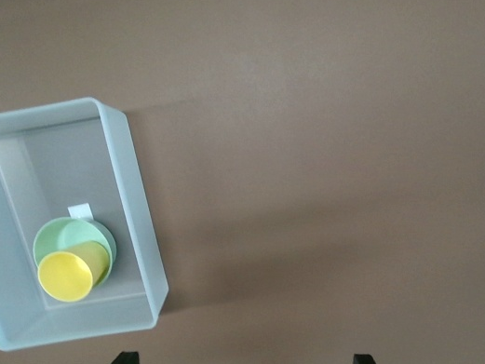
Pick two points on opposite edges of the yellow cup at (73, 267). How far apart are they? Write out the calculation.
Physical size ~ 7.0 cm
Opposite edges: (67, 249), (83, 297)
Size in pixels = sqrt((83 - 67)**2 + (297 - 249)**2) = 51 px
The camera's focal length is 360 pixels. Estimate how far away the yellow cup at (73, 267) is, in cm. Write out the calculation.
Distance from the camera = focal length * physical size / size in pixels = 360 * 7.0 / 51 = 49.4 cm
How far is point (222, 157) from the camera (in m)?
0.560
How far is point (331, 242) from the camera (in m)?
0.593
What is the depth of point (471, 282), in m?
0.611
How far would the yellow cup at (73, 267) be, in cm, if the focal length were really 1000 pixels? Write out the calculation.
Distance from the camera = focal length * physical size / size in pixels = 1000 * 7.0 / 51 = 137.3 cm
